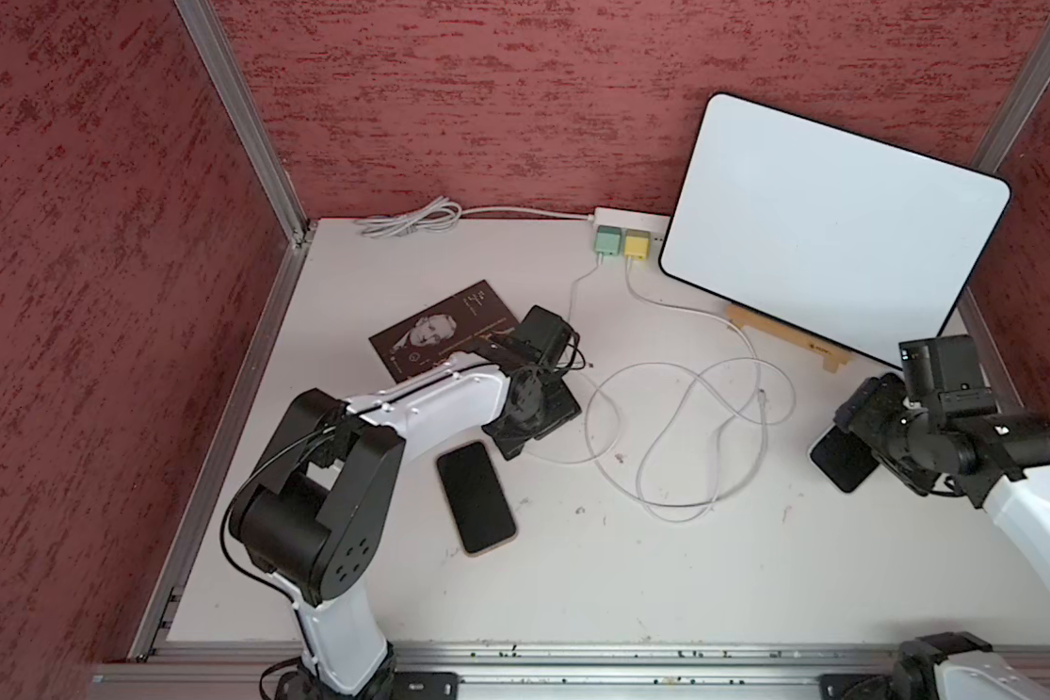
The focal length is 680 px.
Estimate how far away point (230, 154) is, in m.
1.058
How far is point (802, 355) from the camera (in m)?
1.028
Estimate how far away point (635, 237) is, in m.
1.182
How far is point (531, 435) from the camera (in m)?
0.840
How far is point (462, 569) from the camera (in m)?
0.857
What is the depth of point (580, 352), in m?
0.815
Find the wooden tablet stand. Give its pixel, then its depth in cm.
(835, 356), 101.1 cm
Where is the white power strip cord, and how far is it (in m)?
(436, 215), 1.220 m
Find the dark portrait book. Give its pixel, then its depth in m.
(476, 315), 1.089 m
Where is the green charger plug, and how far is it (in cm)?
(607, 238), 118.2 cm
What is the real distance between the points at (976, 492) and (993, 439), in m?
0.046
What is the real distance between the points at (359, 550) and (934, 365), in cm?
51.1
